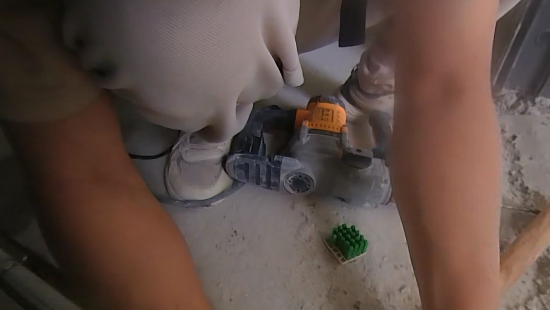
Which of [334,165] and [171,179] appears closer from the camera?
[334,165]

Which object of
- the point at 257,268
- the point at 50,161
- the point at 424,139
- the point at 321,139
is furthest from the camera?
the point at 321,139

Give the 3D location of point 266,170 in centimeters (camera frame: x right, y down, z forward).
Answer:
(-1.3, 2.4, 43.0)

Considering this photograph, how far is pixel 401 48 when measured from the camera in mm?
279

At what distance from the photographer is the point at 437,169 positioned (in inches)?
10.12

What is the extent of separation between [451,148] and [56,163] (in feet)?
1.082

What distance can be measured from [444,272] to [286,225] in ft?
0.750

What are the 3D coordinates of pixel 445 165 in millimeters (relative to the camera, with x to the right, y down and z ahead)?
(150, 9, 255)

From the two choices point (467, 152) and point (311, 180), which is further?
point (311, 180)

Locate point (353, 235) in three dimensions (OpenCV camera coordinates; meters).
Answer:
(0.102, 0.104, 0.378)

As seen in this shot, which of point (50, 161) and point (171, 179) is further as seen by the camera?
point (171, 179)

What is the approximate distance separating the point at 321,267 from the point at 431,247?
6.33 inches

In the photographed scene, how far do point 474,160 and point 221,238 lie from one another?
1.041ft

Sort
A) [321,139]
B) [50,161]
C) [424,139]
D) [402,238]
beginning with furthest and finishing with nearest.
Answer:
[321,139] → [402,238] → [424,139] → [50,161]

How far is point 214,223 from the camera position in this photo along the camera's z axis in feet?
1.408

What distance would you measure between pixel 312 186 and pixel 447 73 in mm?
232

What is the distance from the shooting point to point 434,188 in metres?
0.255

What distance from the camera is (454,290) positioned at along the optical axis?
223 millimetres

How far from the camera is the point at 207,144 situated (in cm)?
48.0

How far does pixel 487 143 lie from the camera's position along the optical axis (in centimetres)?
24.4

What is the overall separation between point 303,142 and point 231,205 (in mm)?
152

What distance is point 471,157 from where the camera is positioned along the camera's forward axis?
0.808ft

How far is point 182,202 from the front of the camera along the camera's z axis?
42.5cm
